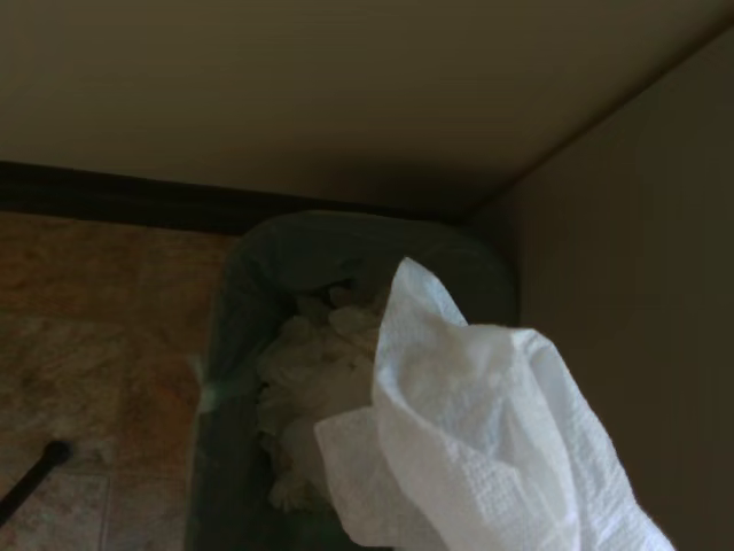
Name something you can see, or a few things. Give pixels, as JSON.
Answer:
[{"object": "bin", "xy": [231, 346]}]

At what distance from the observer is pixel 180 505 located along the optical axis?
43.70 inches
